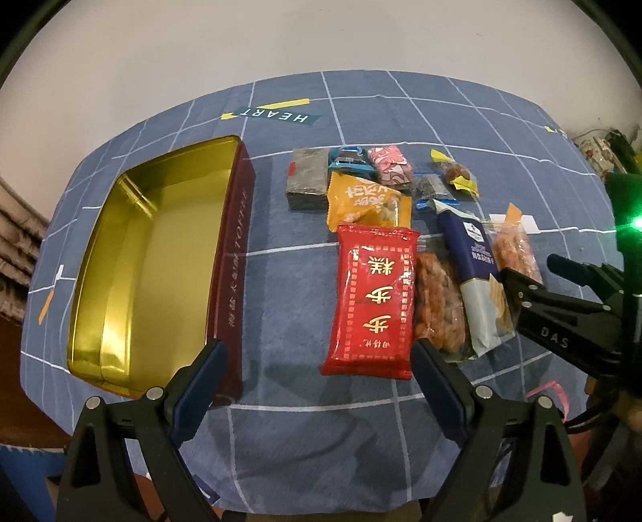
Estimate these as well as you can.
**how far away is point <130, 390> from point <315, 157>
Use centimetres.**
roughly 27.5 centimetres

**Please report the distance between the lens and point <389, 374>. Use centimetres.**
roughly 15.4 centimetres

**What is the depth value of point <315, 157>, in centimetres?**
roughly 20.8 centimetres

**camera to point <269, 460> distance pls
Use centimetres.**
roughly 13.8 centimetres

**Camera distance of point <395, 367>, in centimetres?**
roughly 15.1 centimetres

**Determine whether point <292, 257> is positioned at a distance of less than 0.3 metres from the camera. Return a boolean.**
true

